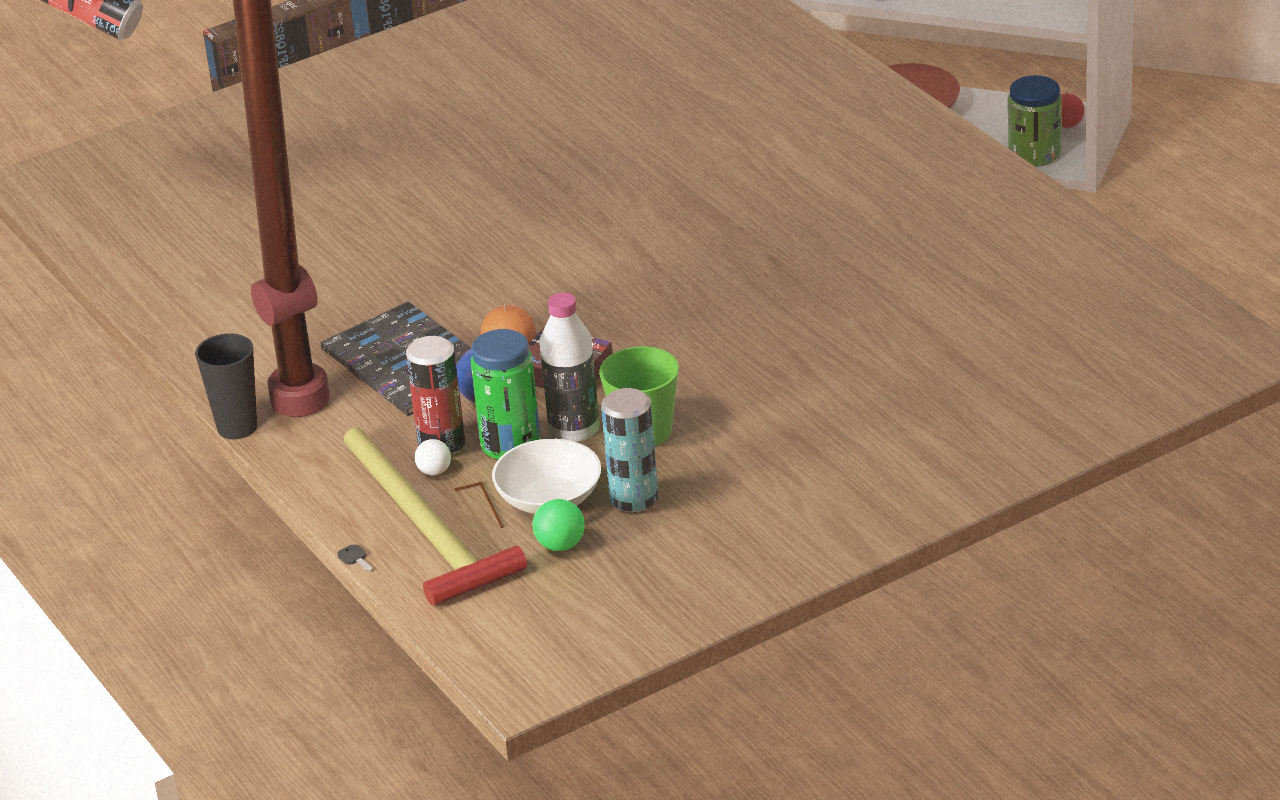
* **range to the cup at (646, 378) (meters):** 3.81
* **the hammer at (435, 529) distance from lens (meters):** 3.65
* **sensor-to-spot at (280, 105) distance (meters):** 3.64
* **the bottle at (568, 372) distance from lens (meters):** 3.74
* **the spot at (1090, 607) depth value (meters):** 4.75
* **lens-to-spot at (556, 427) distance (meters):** 3.80
